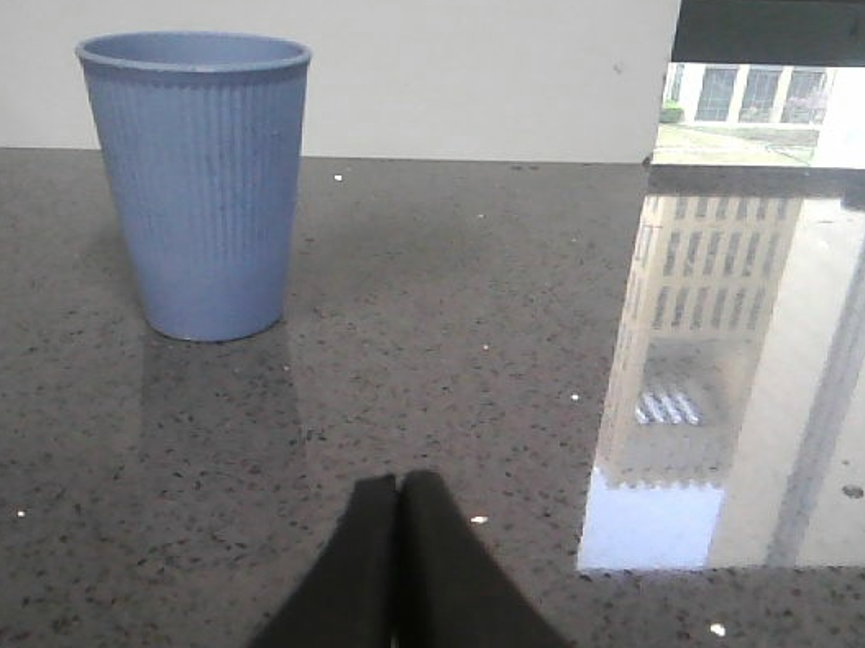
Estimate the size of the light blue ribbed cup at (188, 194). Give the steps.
Real size ≈ 12.1 cm
Edges: (184, 338), (194, 33)
Size in pixels = √((194 − 184)² + (338 − 33)²) = 305 px
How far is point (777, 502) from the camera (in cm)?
24.5
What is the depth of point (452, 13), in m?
0.52
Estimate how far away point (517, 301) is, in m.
0.37
